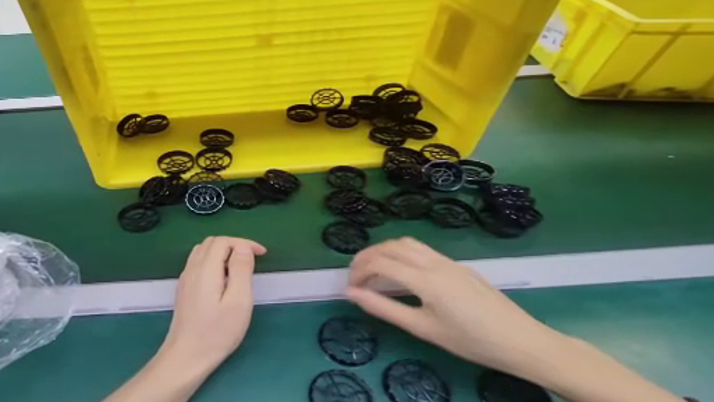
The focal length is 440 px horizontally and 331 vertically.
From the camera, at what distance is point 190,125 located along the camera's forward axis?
1.909 ft

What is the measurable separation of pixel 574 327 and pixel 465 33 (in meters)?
0.396

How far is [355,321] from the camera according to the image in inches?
17.23

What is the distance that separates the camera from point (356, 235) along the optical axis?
0.509m

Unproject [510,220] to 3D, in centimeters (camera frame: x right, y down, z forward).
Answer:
(15.1, 2.0, 56.7)

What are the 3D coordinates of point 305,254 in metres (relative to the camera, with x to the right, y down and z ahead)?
(-0.054, 0.072, 0.483)

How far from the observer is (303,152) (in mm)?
580

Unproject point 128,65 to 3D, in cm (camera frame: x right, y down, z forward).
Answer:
(-28.4, -22.9, 48.7)

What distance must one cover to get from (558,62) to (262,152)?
1.882 feet

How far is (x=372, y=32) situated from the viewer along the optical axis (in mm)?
574

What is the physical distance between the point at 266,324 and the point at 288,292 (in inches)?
1.63

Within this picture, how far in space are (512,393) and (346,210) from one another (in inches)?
8.97

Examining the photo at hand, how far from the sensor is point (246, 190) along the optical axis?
0.516m

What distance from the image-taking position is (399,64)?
0.641 meters

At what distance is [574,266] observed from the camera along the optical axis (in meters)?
0.538

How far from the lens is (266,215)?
511 millimetres
